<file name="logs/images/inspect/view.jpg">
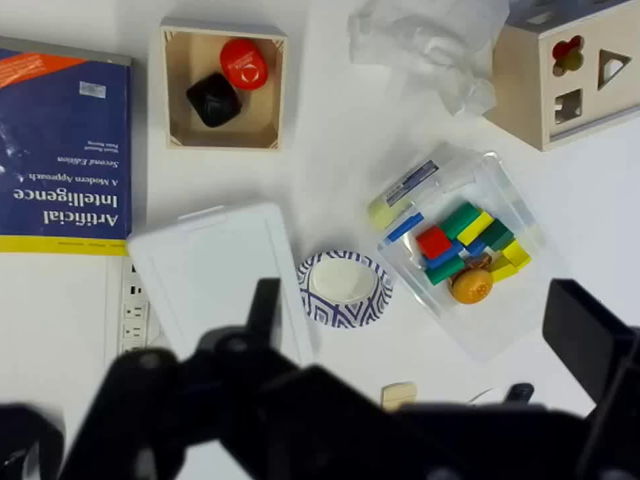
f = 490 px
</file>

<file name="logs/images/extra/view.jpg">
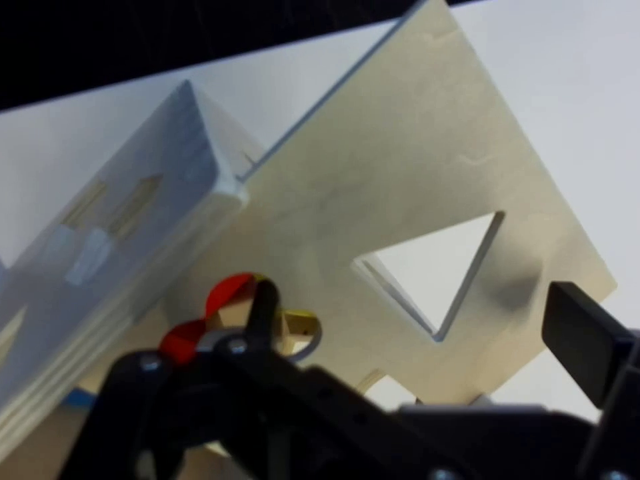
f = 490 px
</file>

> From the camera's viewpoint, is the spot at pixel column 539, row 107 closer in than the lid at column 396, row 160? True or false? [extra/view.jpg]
False.
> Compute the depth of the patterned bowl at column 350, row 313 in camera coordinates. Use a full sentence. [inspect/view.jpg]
The distance between the camera and the patterned bowl at column 350, row 313 comes out to 0.790 meters.
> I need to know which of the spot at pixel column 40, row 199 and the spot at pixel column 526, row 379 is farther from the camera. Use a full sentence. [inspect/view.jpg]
Checking the spot at pixel column 40, row 199 against the spot at pixel column 526, row 379, the farther from the camera turns out to be the spot at pixel column 526, row 379.
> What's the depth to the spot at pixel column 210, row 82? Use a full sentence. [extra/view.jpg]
The spot at pixel column 210, row 82 sits 0.236 meters from the camera.
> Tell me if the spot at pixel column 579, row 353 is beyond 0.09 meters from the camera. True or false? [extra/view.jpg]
True.
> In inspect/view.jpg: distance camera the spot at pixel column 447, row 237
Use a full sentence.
From the lens, the spot at pixel column 447, row 237 is about 0.765 meters away.
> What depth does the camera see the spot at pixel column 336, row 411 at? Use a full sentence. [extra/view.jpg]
The distance between the camera and the spot at pixel column 336, row 411 comes out to 0.087 meters.
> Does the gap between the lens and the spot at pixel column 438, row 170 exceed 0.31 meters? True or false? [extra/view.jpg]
False.
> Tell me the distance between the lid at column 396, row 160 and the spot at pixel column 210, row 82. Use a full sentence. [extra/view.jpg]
Between the lid at column 396, row 160 and the spot at pixel column 210, row 82, the distance is 0.133 meters.
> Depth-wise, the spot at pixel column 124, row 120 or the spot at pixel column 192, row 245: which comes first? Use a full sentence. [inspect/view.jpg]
The nearer to the camera, of the spot at pixel column 124, row 120 and the spot at pixel column 192, row 245, is the spot at pixel column 124, row 120.
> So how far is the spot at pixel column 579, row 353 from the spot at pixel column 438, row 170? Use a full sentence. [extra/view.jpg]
The Euclidean distance from the spot at pixel column 579, row 353 to the spot at pixel column 438, row 170 measures 0.066 meters.
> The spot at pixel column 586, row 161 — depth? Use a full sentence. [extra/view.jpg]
The distance between the camera and the spot at pixel column 586, row 161 comes out to 0.322 meters.
